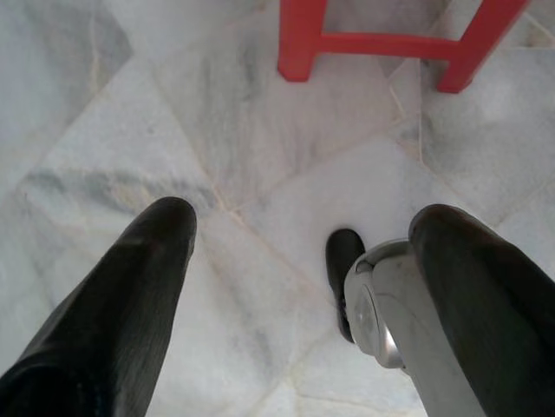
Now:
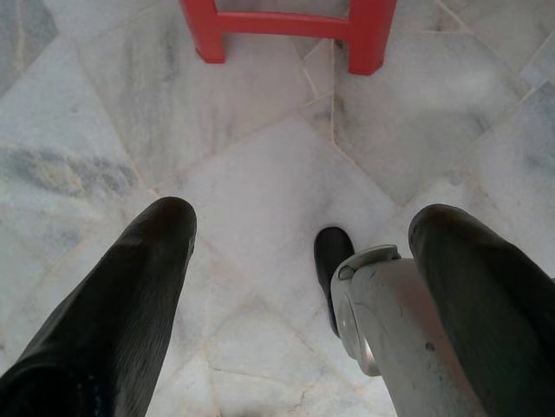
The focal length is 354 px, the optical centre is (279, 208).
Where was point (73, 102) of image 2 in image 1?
[149, 123]
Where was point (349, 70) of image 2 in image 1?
[437, 89]
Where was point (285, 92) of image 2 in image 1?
[371, 111]
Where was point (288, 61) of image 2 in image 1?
[373, 79]
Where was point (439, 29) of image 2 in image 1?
[529, 44]
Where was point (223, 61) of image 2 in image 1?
[306, 80]
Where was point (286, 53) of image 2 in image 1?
[371, 71]
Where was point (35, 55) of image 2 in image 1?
[109, 75]
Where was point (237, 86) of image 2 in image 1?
[320, 105]
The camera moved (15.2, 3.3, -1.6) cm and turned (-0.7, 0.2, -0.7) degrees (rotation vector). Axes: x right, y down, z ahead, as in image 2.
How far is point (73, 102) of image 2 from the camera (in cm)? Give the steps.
Match in image 1: (149, 123)
Lens distortion: small
Without the rotation = (149, 123) rotated by (0.7, -0.2, 0.7) degrees = (148, 117)
Disparity in x = 148 − 73 = 75 px
Pixels from centre = 148 − 279 = -131 px
Depth = (focal length × move right − pixels from centre × move ahead) ÷ disparity = (354 × 15.2 − (-131) × (-1.6)) ÷ 75 = (5380.8 − 209.6) ÷ 75 = 5171.2 ÷ 75 = 68.9 cm
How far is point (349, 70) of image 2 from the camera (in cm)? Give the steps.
Match in image 1: (437, 89)
Lens distortion: small
Without the rotation = (437, 89) rotated by (0.7, -0.2, 0.7) degrees = (438, 86)
Disparity in x = 438 − 349 = 89 px
Pixels from centre = 438 − 279 = 159 px
Depth = (focal length × move right − pixels from centre × move ahead) ÷ disparity = (354 × 15.2 − 159 × (-1.6)) ÷ 89 = (5380.8 − (-254.4)) ÷ 89 = 5635.2 ÷ 89 = 63.3 cm
